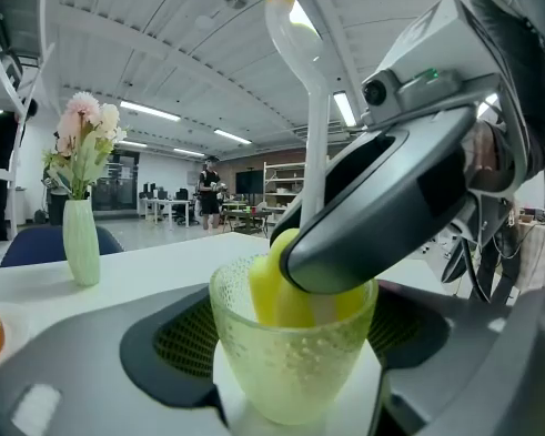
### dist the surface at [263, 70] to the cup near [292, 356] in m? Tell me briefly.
Estimated: 3.02 m.

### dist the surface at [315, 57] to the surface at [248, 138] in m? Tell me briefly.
Estimated: 3.11 m.

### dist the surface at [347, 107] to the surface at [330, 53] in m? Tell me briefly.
Estimated: 0.96 m.

